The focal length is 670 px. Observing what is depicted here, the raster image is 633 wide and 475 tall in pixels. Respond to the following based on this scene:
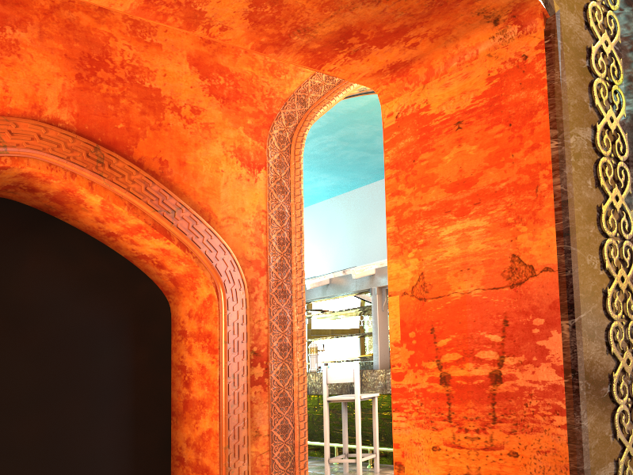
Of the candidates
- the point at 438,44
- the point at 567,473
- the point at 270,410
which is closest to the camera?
the point at 567,473

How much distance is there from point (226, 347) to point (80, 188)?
1413 mm

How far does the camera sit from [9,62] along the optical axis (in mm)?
4746

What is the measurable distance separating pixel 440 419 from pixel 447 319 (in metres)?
0.45

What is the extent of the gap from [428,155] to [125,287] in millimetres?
3246

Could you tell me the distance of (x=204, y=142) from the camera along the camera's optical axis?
5.32 m

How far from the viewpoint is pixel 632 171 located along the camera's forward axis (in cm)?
278

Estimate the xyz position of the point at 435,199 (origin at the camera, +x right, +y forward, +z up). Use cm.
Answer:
(54, 312, 18)

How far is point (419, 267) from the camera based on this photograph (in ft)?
10.4

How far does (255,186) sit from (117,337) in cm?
153

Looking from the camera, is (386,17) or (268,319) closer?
(386,17)

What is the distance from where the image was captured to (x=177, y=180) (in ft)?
17.0

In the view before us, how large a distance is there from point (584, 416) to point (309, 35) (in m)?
1.94

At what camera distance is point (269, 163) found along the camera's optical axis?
5.56 meters

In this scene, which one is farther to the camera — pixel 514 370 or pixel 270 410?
pixel 270 410

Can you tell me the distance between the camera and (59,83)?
487cm

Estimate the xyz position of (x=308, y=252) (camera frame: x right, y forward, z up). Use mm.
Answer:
(-113, 13512, -306)

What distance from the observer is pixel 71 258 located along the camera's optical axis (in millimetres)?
5522

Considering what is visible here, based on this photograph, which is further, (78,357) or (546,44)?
(78,357)

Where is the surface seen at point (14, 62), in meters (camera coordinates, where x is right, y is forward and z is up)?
(-1.79, 4.76, 1.05)

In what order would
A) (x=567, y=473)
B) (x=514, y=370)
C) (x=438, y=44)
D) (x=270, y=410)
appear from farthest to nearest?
1. (x=270, y=410)
2. (x=438, y=44)
3. (x=514, y=370)
4. (x=567, y=473)

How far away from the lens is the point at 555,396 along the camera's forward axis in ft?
7.93

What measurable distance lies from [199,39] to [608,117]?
11.6 ft
